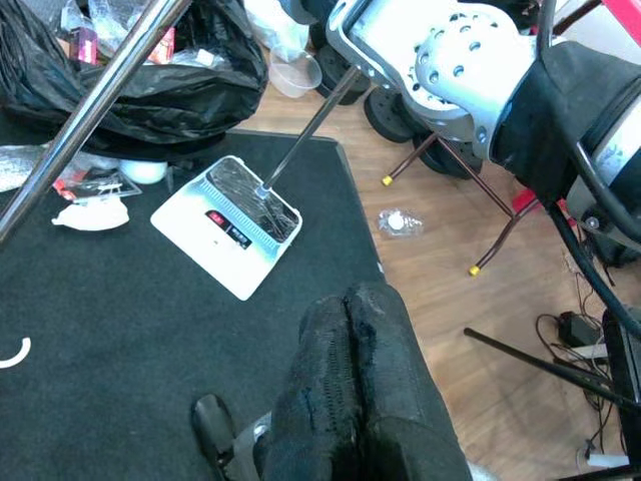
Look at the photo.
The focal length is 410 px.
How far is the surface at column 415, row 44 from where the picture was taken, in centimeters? 20.3 centimeters
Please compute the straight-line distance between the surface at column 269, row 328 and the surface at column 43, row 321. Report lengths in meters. 0.397 meters
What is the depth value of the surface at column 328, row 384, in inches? 2.6 inches
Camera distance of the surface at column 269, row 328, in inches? 33.2 inches
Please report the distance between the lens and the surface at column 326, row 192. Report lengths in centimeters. 105.9 centimeters
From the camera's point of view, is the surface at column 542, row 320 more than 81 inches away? No
